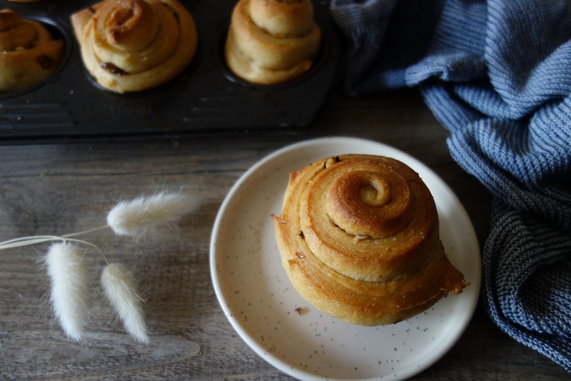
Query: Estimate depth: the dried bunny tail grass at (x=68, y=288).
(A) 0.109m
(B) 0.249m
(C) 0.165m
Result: B
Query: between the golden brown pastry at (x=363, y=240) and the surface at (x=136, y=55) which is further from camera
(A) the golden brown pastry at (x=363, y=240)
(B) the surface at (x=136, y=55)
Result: B
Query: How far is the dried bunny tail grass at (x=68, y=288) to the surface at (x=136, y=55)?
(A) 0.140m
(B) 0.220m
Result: A
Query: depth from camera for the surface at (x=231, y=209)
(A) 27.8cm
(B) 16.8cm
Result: A
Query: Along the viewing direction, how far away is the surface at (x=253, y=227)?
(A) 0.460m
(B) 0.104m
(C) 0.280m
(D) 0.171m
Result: C
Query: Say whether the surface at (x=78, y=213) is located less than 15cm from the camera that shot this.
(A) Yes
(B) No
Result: B
